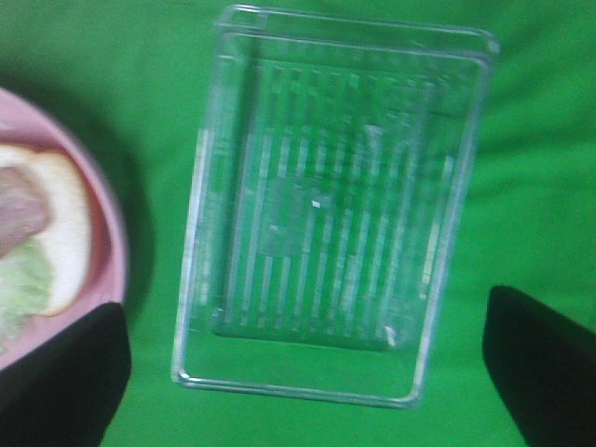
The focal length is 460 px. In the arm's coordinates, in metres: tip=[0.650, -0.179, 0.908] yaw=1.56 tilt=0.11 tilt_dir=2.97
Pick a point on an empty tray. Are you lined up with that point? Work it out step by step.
Empty tray: at (196, 234)
Spot straight below the gripper: (286, 189)
Error right in the picture ≈ -0.055 m
Error up in the picture ≈ -0.029 m
Picture right, in the arm's axes = (cos(yaw), sin(yaw)) = (cos(1.56), sin(1.56)) = (0.011, 1.000)
Picture up, in the arm's axes = (-sin(yaw), cos(yaw)) = (-1.000, 0.011)
Move = error right × picture right + error up × picture up = -0.055 × (0.011, 1.000) + (-0.029) × (-1.000, 0.011) = (0.028, -0.055) m
Goal = tip + move = (0.650, -0.179) + (0.028, -0.055) = (0.678, -0.234) m
Distance to move = √(0.028² + (-0.055)²) = 0.062 m
Lined up (within 0.02 m)? 0.062 ≥ 0.02, so no
